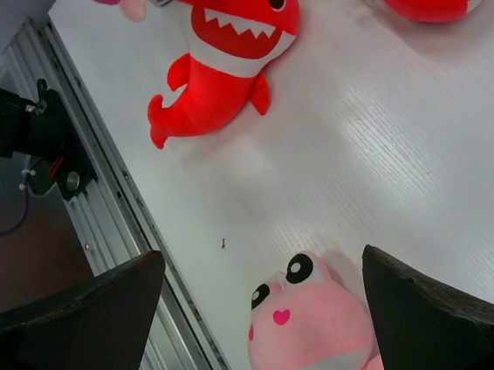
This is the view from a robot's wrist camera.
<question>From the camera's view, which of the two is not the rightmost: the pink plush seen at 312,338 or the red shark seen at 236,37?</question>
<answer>The red shark</answer>
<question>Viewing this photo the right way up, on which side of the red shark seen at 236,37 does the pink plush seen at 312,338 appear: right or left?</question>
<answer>Right</answer>
